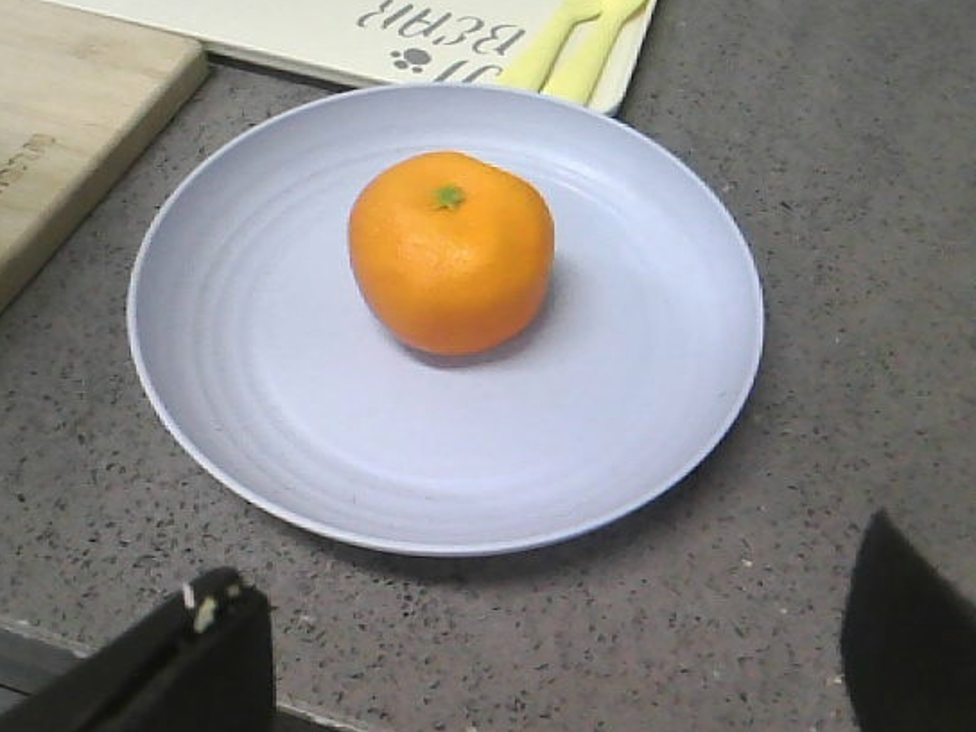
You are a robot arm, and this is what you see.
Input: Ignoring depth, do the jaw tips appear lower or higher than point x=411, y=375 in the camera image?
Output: lower
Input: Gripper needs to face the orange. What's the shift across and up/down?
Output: left by 3.2cm, up by 1.4cm
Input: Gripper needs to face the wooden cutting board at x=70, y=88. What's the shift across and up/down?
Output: left by 20.8cm, up by 5.5cm
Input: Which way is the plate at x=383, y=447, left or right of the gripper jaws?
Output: left
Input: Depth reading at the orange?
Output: 29.5cm
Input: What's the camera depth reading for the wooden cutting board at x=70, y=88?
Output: 39.0cm
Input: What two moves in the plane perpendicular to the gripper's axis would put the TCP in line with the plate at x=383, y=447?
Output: left by 5.7cm, down by 5.8cm
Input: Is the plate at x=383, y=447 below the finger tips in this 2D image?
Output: no
